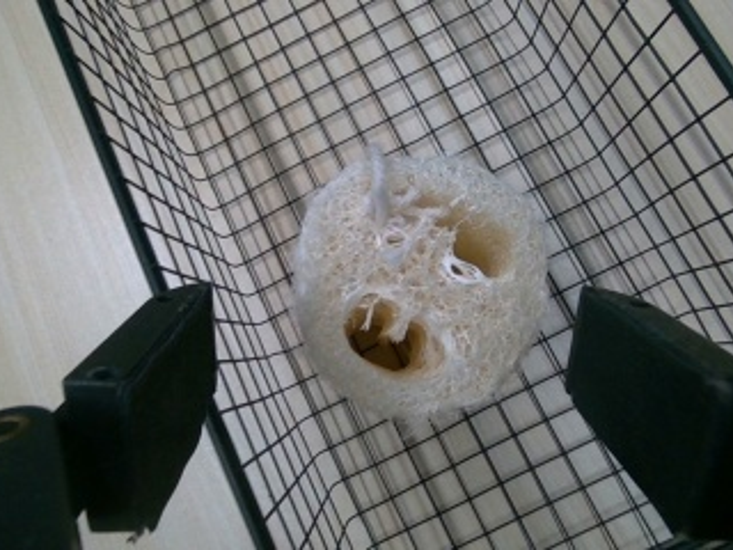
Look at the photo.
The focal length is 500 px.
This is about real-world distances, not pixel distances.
distance from point (702,422) to point (56,305)? 223 mm
Work out how far point (262,97) is from point (509,260). 141 mm
For this photo, is point (262,97) or point (702,422) closer to the camera? Point (702,422)
How far does the camera sit from point (477,489)? 183 mm
